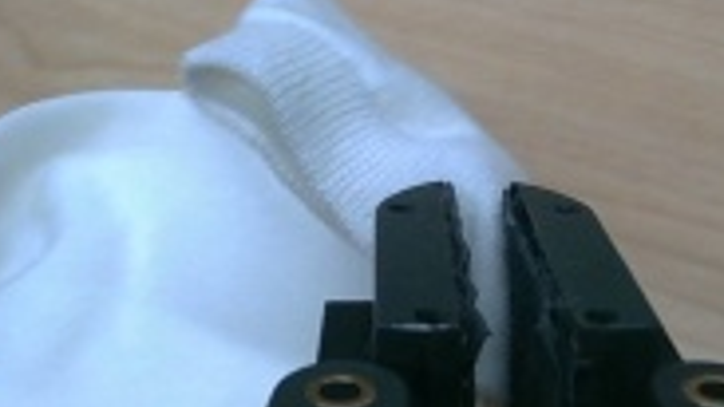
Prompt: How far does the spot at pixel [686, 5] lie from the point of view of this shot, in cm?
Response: 20.3 centimetres

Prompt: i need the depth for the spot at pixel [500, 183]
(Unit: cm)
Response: 12.9 centimetres

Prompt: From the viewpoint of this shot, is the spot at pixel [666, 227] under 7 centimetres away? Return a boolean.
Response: False

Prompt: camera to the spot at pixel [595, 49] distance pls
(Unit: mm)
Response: 199 millimetres

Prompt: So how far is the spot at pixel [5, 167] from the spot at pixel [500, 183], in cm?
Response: 11.1 centimetres

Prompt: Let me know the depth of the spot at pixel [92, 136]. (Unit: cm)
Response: 19.1 centimetres

